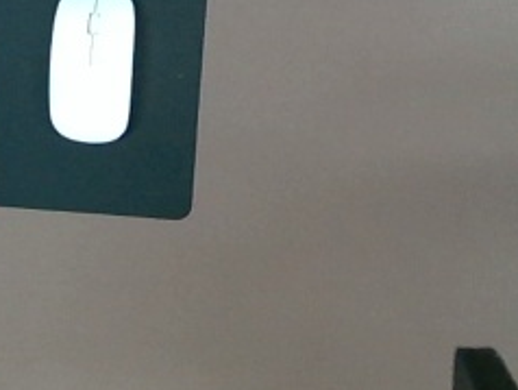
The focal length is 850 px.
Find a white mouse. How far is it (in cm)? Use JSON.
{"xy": [92, 25], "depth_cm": 60.0}
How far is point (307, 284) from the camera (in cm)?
63.5
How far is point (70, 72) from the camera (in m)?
0.60
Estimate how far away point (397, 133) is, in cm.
62.6
